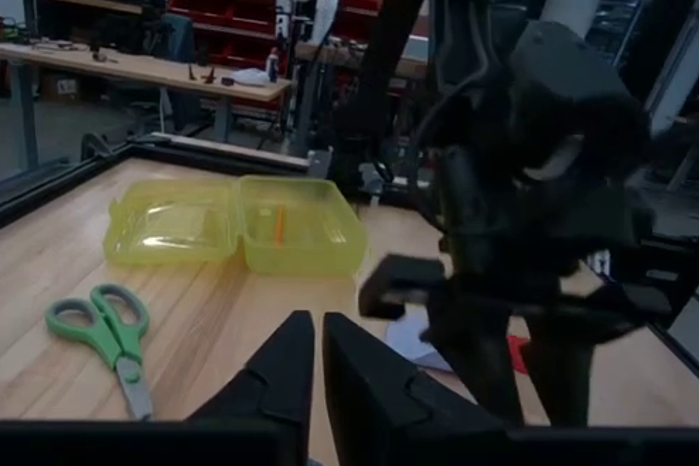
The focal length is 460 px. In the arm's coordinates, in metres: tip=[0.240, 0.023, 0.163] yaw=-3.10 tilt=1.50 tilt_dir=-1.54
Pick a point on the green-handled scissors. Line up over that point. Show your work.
Green-handled scissors: at (113, 336)
Where the gripper would land: below the picture
Gap right in the picture ≈ -0.125 m
Gap up in the picture ≈ 0.220 m
Picture right, in the arm's axes = (cos(yaw), sin(yaw)) = (cos(-3.10), sin(-3.10)) = (-0.999, -0.042)
Picture up, in the arm's axes = (-sin(yaw), cos(yaw)) = (0.042, -0.999)
Move = gap right × picture right + gap up × picture up = -0.125 × (-0.999, -0.042) + 0.220 × (0.042, -0.999) = (0.134, -0.215) m
Goal = tip + move = (0.240, 0.023) + (0.134, -0.215) = (0.374, -0.192) m
Length of the move = √(0.134² + (-0.215)²) = 0.253 m
Lined up already (within 0.02 m)? 0.253 ≥ 0.02, so no
